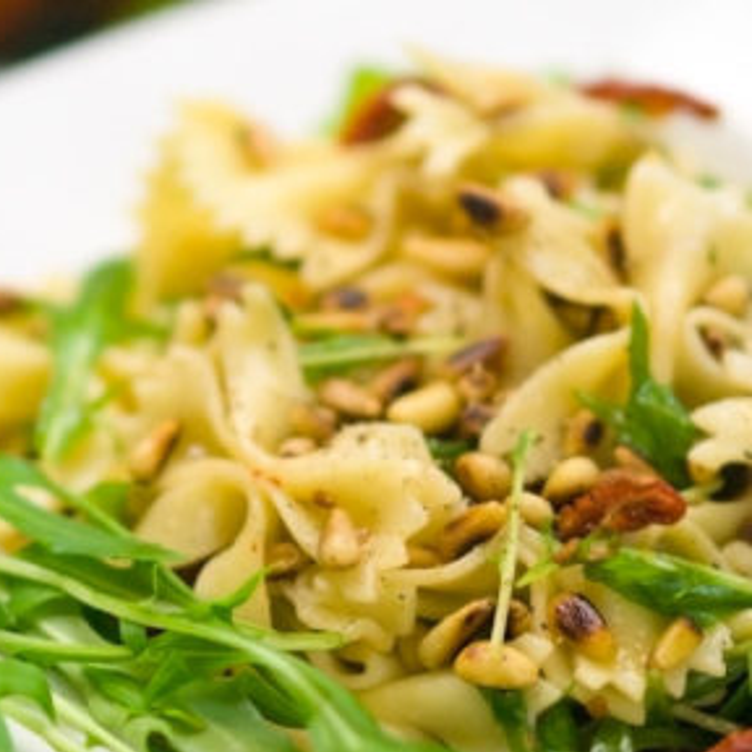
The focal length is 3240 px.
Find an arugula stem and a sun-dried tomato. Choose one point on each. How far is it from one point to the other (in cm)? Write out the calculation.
Arugula stem: pixel (510, 541), depth ~ 43.3 cm
Sun-dried tomato: pixel (622, 505), depth ~ 43.5 cm
Offset in the image plane ~ 1.6 cm
Depth offset = 43.5 - 43.3 = 0.2 cm
Distance = sqrt(offset in the image plane**2 + depth offset**2) = sqrt(1.6**2 + 0.2**2) = 1.6 cm
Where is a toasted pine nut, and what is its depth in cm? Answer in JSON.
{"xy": [447, 254], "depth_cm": 50.0}
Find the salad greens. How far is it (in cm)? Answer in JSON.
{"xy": [648, 411], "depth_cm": 45.3}
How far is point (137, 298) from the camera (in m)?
0.539
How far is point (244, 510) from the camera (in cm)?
46.2
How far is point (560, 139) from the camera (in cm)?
52.4
